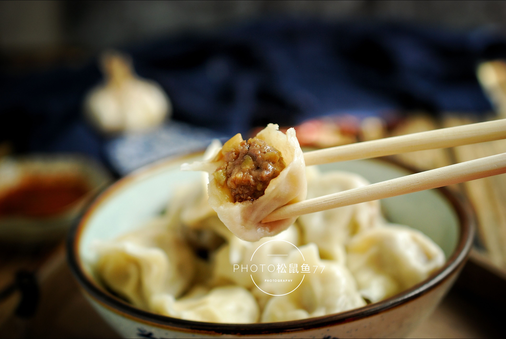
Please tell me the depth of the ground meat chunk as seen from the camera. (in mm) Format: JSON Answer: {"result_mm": 173}
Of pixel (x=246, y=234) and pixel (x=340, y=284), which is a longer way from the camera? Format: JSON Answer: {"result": "pixel (x=340, y=284)"}
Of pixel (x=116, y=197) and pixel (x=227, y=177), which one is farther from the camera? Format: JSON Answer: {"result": "pixel (x=116, y=197)"}
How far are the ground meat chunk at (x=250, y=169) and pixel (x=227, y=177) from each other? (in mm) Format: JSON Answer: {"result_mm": 8}
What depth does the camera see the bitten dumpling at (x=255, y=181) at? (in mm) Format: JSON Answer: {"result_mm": 174}
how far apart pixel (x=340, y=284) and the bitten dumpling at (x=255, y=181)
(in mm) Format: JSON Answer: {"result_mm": 63}
